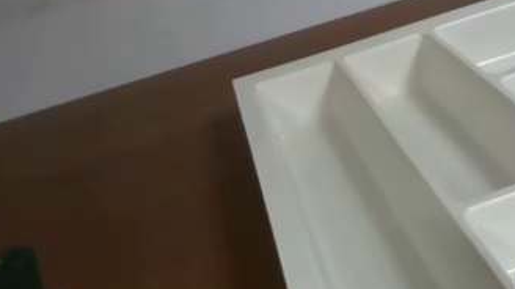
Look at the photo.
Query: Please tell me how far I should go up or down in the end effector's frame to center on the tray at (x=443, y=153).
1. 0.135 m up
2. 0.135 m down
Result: 2
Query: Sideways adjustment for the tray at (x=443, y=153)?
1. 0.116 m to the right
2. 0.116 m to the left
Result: 1
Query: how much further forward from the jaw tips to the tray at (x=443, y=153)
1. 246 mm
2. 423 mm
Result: 1
